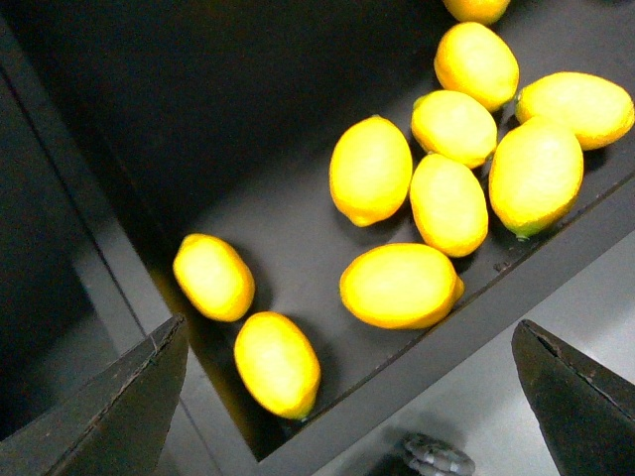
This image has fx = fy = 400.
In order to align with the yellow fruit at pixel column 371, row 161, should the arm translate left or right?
To grasp the yellow fruit at pixel column 371, row 161, the jaws have to slide right.
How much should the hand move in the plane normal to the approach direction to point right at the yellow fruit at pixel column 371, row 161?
The alignment correction needed for the yellow fruit at pixel column 371, row 161 in gripper coordinates is 1 in to the right and 1 in down.
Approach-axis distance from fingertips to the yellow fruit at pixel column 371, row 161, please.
In the pointing direction, the distance still to close between the jaws and the yellow fruit at pixel column 371, row 161 is 8 in.
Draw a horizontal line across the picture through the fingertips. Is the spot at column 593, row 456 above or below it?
The spot at column 593, row 456 appears below the fingertips in the picture.
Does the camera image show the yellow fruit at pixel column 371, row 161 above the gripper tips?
Yes.
